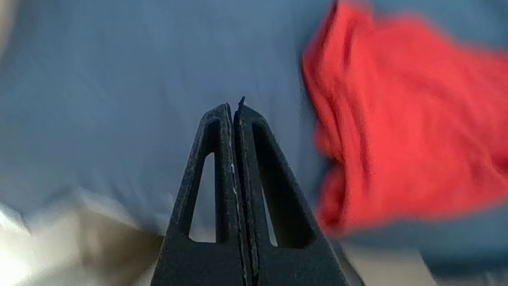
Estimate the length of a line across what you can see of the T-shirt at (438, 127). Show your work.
Physical span ≈ 19.7 cm
Opposite edges: (423, 19), (451, 217)
Span in pixels = √((451 − 423)² + (217 − 19)²) = 200 px
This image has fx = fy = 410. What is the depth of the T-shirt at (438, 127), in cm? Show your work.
Depth = focal length × physical span / span in pixels = 410 × 19.7 / 200 = 40.4 cm
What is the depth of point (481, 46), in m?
0.452
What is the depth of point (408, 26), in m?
0.376
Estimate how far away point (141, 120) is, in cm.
31.7
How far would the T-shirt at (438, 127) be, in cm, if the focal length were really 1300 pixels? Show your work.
Depth = focal length × physical span / span in pixels = 1300 × 19.7 / 200 = 128.1 cm
